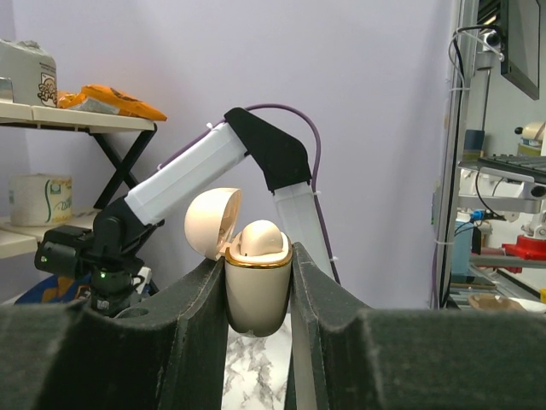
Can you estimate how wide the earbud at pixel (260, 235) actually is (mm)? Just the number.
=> 15
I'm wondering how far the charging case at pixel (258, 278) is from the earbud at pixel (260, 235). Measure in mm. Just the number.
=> 20
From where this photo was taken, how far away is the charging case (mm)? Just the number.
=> 102
